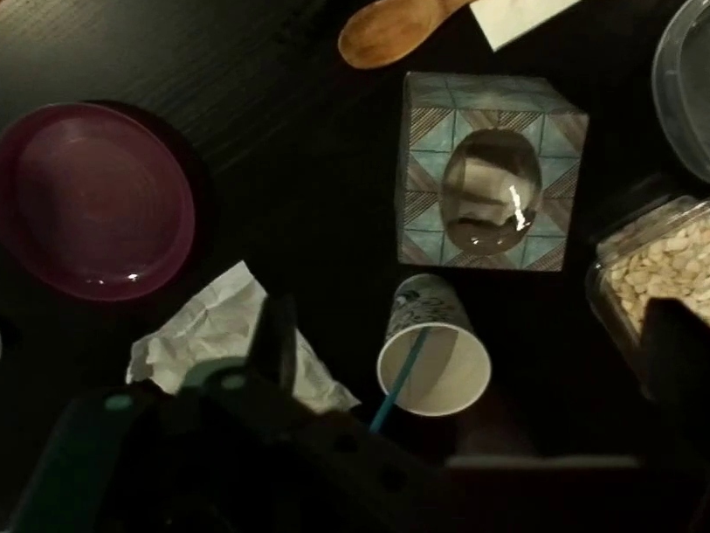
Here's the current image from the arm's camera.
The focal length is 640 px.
How far do you reckon the pencil seen at (401,381) is from the surface at (420,279), in centimeters? Just the number.
10.6

What's the depth of the pencil seen at (401,381) in this frame, in centimeters? Just the number.
52.0

What depth would a depth sensor at the camera report for the surface at (434,165), in centimeters? Just the number.
41.8

Can you tell me which is farther away, the surface at (28,330) or the surface at (459,350)?
surface at (28,330)

What's the z-distance of the surface at (420,279) from the camera, in centimeters? Just the number.
58.4

